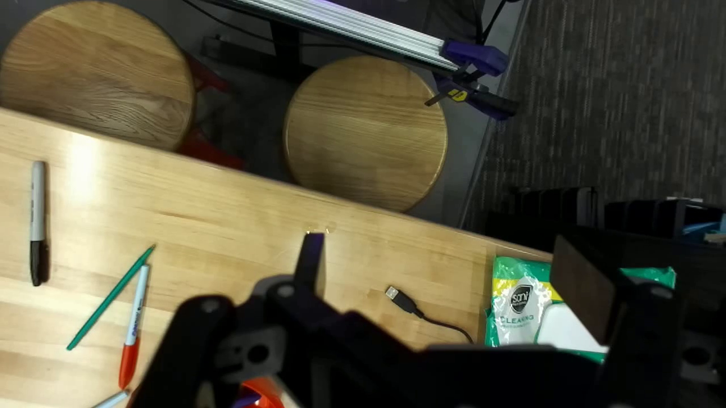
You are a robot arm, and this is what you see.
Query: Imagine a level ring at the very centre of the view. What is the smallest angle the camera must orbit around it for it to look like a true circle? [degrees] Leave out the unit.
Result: 9
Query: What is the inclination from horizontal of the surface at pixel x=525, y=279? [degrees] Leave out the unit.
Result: 10
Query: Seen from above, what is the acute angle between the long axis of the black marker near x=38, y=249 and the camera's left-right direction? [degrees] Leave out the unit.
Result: 89
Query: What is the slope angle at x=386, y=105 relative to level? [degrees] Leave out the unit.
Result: 0
